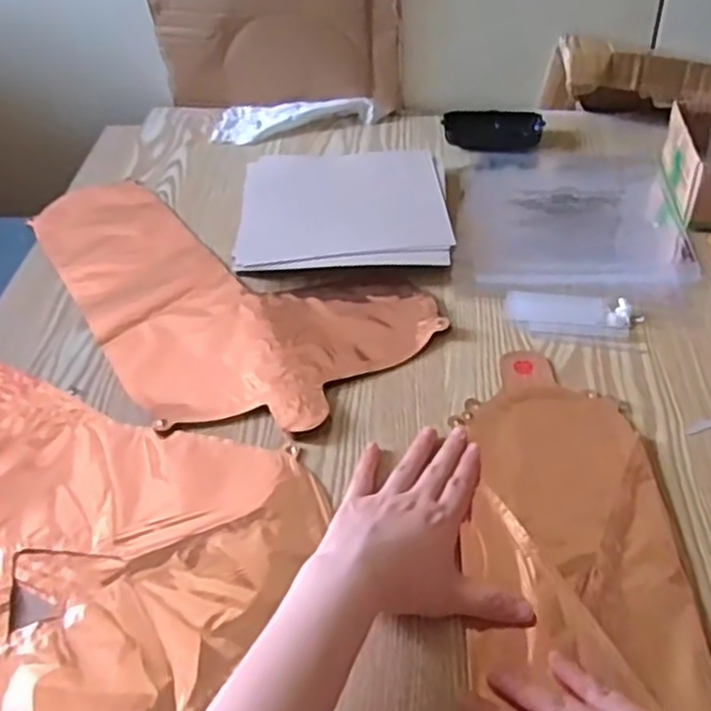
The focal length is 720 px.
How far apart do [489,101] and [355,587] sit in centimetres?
67.4

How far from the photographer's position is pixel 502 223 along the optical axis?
2.292 ft

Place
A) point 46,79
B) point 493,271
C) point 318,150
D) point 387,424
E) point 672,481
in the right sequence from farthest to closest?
point 46,79 → point 318,150 → point 493,271 → point 387,424 → point 672,481

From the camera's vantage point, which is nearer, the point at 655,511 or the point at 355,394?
the point at 655,511

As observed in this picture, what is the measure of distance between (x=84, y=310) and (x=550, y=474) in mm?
427

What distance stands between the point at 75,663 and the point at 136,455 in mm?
149

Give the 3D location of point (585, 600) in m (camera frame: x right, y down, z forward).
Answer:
(0.138, 0.147, 0.432)

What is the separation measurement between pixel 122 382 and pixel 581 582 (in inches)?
14.98

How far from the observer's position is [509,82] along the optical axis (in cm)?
86.5

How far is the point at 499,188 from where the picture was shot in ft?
2.444

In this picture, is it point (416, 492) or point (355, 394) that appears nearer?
point (416, 492)

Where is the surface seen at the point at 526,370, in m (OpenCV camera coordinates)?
(0.137, 0.012, 0.573)

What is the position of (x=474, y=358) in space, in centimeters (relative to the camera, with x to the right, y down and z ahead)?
(9.7, 0.2, 58.3)

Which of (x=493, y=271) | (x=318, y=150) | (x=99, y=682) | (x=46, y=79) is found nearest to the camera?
(x=99, y=682)

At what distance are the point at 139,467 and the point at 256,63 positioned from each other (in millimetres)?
538

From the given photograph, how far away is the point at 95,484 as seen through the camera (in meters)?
0.533

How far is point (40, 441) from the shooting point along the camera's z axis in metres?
0.566

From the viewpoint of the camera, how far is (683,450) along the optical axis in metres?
0.507

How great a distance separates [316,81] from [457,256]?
1.143ft

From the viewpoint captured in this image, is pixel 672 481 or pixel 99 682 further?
pixel 672 481

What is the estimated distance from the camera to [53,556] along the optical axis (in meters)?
0.498

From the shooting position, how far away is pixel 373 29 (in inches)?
32.36

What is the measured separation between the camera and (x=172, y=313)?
654 mm
